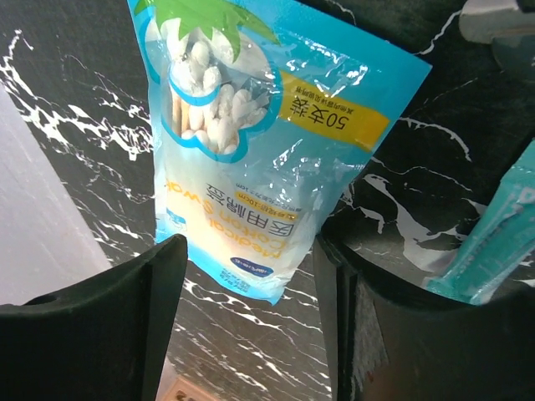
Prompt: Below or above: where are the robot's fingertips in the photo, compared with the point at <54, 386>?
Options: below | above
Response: above

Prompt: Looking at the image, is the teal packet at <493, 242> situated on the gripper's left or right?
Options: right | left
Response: right

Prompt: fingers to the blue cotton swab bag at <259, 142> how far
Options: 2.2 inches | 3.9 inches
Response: 2.2 inches

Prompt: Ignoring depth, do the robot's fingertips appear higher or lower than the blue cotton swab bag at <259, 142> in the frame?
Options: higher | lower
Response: lower

